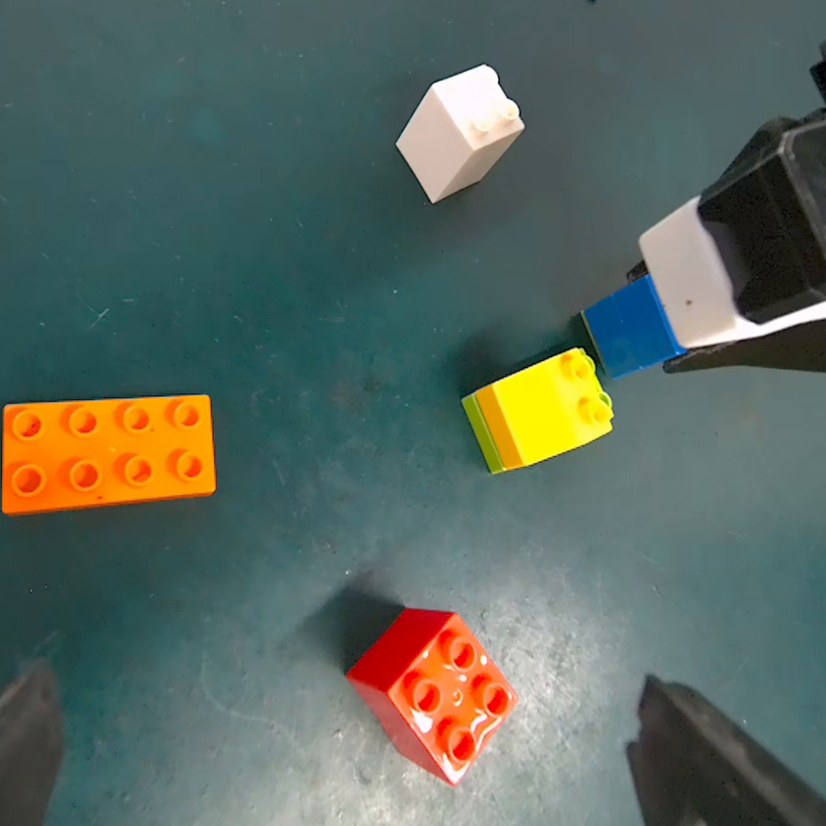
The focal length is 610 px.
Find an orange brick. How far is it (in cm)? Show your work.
Pixel: (106, 449)
Opposite edges: (103, 400), (109, 503)
Size in pixels = sqrt((109 - 103)^2 + (503 - 400)^2) = 103 px
Actual size: about 3.1 cm
Distance = focal length * actual size / size in pixels = 610 * 3.1 / 103 = 18.4 cm
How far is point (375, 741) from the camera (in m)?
0.203
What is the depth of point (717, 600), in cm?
26.2
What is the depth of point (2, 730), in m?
0.080
